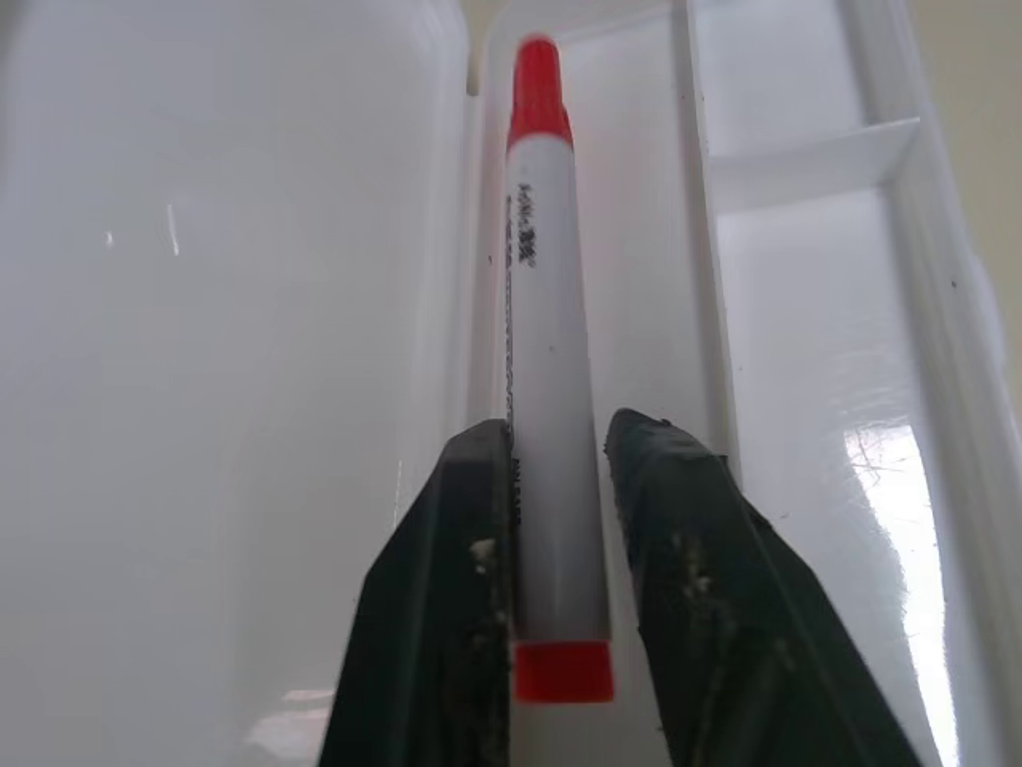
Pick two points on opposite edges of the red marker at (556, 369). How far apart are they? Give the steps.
Actual size ≈ 1.3 cm
Edge pixels: (508, 371), (588, 369)
Apparent size = √((588 - 508)² + (371 - 369)²) = 80 px
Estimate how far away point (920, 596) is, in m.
0.097
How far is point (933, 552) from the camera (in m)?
0.098
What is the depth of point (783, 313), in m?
0.118
